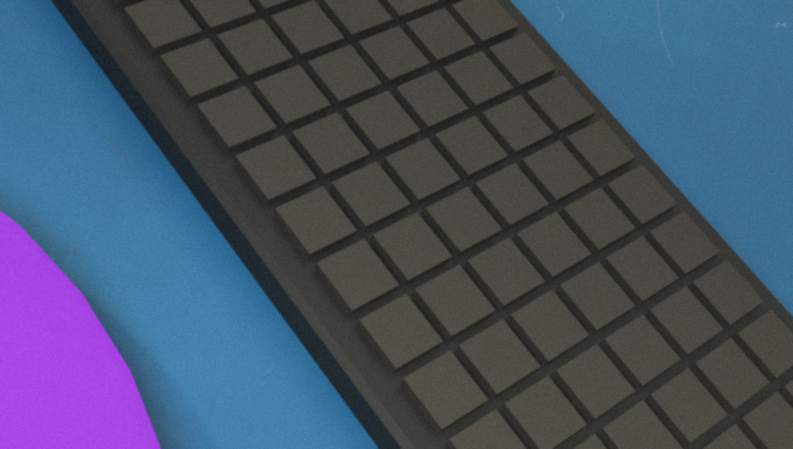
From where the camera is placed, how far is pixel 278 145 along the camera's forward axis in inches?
13.28

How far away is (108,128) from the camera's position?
0.34 metres

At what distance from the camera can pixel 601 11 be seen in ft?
1.42

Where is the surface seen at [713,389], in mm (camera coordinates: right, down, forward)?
(86, 45, 336)

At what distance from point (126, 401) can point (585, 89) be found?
0.597ft

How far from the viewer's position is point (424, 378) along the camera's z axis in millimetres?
310

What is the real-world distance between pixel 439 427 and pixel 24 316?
10.2 cm

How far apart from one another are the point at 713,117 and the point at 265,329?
183 millimetres

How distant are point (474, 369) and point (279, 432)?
52 millimetres

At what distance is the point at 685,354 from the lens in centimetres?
33.9

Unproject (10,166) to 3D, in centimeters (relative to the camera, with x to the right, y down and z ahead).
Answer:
(-10.3, -1.5, 32.9)

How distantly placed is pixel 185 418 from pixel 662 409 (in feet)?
0.41

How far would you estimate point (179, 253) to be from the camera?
329mm

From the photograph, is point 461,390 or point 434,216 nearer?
point 461,390

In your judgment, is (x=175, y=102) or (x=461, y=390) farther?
(x=175, y=102)

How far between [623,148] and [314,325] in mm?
118

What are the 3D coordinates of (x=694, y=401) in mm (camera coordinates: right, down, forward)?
(80, 47, 330)

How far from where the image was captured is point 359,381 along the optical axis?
30.9 cm

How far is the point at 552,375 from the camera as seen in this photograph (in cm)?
32.5

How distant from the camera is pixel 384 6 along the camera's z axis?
383 mm
